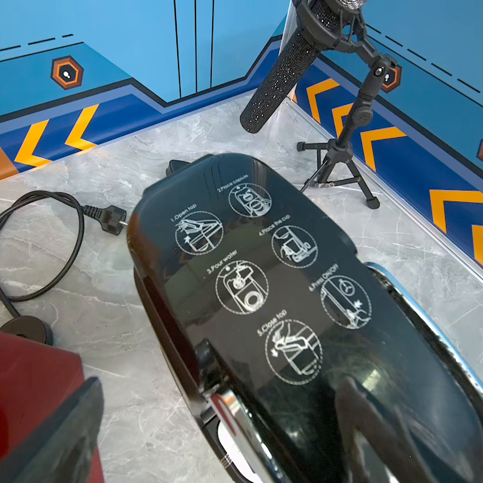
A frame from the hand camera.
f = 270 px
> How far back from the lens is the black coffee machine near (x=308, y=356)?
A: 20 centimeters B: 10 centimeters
B
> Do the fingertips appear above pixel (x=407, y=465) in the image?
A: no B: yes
B
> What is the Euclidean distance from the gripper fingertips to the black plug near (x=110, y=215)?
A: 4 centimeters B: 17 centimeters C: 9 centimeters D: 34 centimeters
D
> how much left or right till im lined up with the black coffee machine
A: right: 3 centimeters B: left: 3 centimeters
A
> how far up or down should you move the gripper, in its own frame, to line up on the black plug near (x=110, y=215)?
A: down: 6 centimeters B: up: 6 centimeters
A
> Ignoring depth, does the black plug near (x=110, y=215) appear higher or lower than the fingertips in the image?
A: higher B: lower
A
